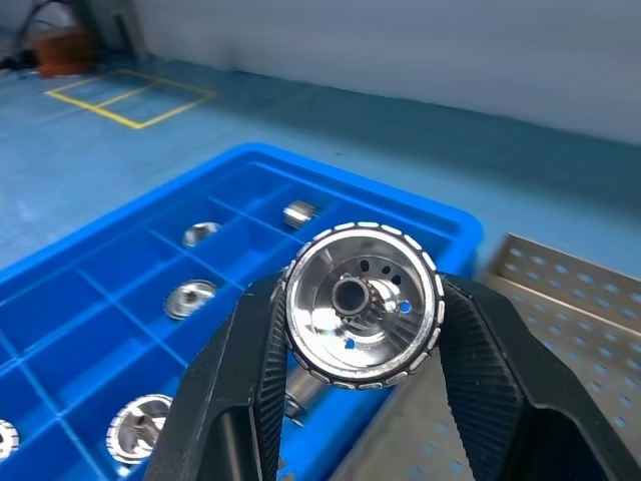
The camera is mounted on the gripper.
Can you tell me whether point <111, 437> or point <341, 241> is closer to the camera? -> Point <341, 241>
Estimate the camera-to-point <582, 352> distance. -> 0.26 m
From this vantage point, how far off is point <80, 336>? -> 0.24 m
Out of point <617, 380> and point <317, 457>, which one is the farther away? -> Point <617, 380>
